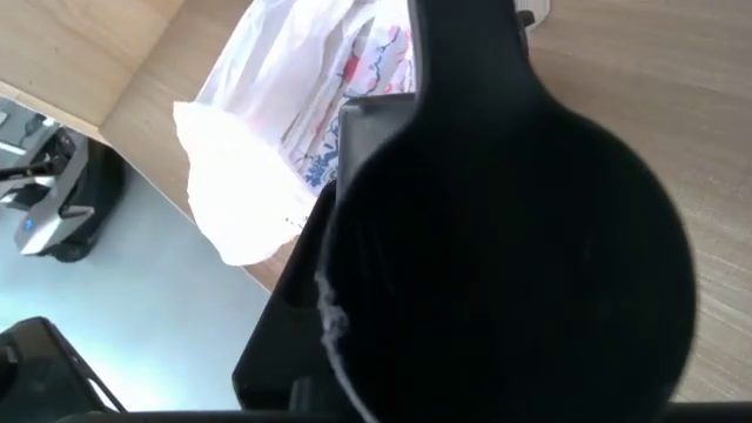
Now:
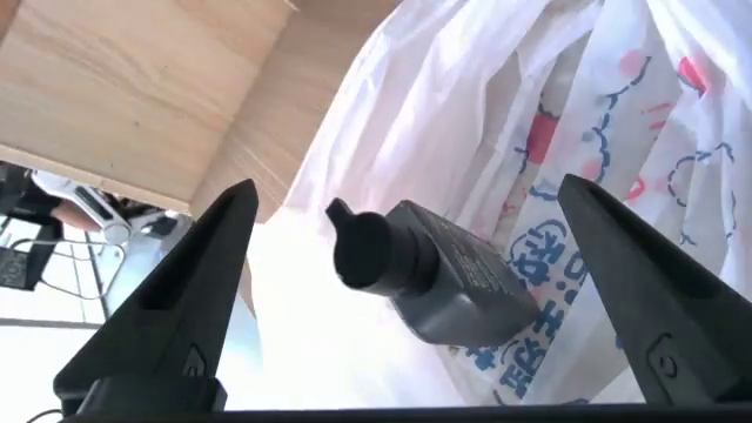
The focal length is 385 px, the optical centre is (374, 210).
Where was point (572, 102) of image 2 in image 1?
[366, 50]
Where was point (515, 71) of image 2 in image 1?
[340, 32]
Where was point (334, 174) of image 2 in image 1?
[231, 81]
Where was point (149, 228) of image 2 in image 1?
[11, 196]
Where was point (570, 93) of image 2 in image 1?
[366, 46]
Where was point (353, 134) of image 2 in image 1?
[243, 56]
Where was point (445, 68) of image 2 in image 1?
[299, 28]
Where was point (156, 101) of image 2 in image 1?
[76, 34]
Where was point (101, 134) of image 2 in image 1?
[21, 54]
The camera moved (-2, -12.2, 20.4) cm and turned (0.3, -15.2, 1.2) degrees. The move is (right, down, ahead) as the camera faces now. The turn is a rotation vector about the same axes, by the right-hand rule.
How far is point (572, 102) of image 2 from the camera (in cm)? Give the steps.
Same point in image 1: (366, 50)
Lens distortion: small
With the camera's turn undone = (366, 50) rotated by (-0.3, 15.2, -1.2) degrees = (466, 47)
Disparity in x = 466 - 572 = -106 px
Pixels from centre = 466 - 374 = 92 px
Depth = (focal length * move right - pixels from centre * move ahead) / disparity = (385 * (-2) - 92 * 20.4) / (-106) = (-770 - 1876.8) / (-106) = -2646.8 / (-106) = 25.0 cm
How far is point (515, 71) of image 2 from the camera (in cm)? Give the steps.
Same point in image 1: (340, 32)
Lens distortion: small
With the camera's turn undone = (340, 32) rotated by (-0.3, 15.2, -1.2) degrees = (439, 32)
Disparity in x = 439 - 515 = -76 px
Pixels from centre = 439 - 374 = 65 px
Depth = (focal length * move right - pixels from centre * move ahead) / disparity = (385 * (-2) - 65 * 20.4) / (-76) = (-770 - 1326) / (-76) = -2096 / (-76) = 27.6 cm
